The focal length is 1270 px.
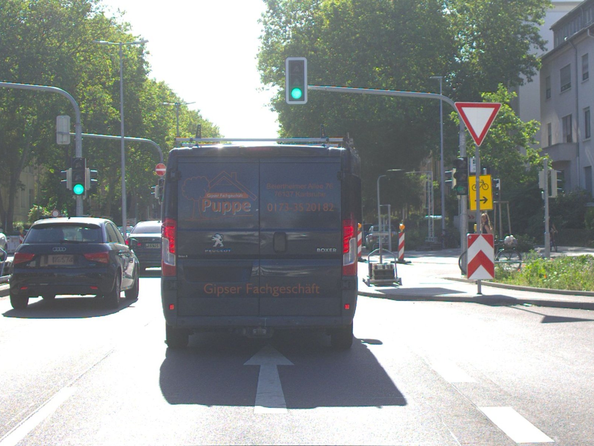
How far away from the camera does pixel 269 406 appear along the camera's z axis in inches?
390

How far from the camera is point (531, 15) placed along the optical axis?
3145 inches

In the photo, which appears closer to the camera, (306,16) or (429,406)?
(429,406)

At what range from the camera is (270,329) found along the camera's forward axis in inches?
494

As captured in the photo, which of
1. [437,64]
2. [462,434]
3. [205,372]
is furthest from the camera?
[437,64]

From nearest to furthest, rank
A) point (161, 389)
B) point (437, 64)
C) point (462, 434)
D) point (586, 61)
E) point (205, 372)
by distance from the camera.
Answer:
1. point (462, 434)
2. point (161, 389)
3. point (205, 372)
4. point (586, 61)
5. point (437, 64)

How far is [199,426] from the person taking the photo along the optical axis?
29.6 ft

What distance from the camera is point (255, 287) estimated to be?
1259 centimetres

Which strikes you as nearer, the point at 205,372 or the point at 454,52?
the point at 205,372

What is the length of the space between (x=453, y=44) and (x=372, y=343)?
6370cm

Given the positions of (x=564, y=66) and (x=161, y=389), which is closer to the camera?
(x=161, y=389)

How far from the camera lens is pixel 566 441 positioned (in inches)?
334

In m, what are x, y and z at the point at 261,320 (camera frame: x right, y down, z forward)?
(-0.35, 0.96, 12.69)

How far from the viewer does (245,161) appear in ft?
41.5

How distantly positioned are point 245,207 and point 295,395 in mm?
2685

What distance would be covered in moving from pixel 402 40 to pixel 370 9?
445cm

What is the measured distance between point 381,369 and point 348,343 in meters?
1.09

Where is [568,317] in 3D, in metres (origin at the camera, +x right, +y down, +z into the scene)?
(3.71, 1.28, 17.40)

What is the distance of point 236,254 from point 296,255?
0.60 meters

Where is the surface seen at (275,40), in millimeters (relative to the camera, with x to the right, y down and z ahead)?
(-1371, -11359, 79874)

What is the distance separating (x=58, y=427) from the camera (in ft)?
29.4

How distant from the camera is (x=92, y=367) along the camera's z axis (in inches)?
478

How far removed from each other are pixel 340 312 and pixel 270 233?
1051 mm
